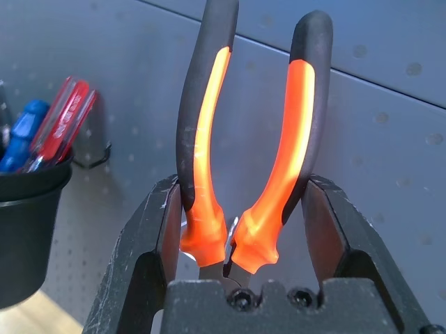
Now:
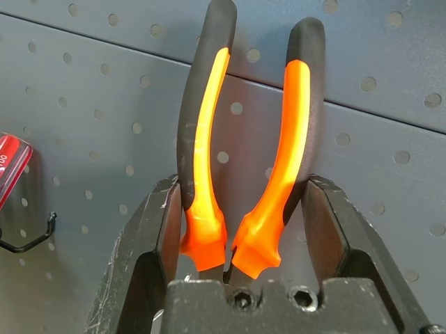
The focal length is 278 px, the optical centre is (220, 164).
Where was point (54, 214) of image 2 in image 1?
[110, 144]
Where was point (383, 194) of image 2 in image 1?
[358, 145]
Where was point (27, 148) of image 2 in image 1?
[93, 92]
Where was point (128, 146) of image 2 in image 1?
[165, 93]
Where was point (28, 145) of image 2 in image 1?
[93, 90]
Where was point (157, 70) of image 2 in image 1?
[190, 32]
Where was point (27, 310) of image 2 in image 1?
[90, 215]
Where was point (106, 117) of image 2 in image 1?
[150, 69]
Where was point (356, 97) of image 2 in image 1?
[344, 62]
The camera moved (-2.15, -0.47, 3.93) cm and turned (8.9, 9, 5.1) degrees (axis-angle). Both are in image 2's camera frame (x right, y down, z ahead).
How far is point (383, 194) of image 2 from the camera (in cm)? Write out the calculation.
Same point in image 1: (358, 145)
Lens distortion: small
Corrected for the turn = (358, 145) rotated by (-8.9, -9, -5.1) degrees = (307, 179)
Disparity in x = 307 - 383 = -76 px
Pixels from centre = 307 - 220 = 87 px
Depth = (focal length * move right - pixels from centre * move ahead) / disparity = (278 * (-2.15) - 87 * 3.93) / (-76) = (-597.7 - 341.91) / (-76) = -939.61 / (-76) = 12.4 cm
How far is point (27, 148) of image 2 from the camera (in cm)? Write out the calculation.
Same point in image 1: (93, 92)
Lens distortion: small
Corrected for the turn = (93, 92) rotated by (-8.9, -9, -5.1) degrees = (35, 146)
Disparity in x = 35 - 27 = 8 px, too small to triangulate
Depth by eye: about 16.1 cm
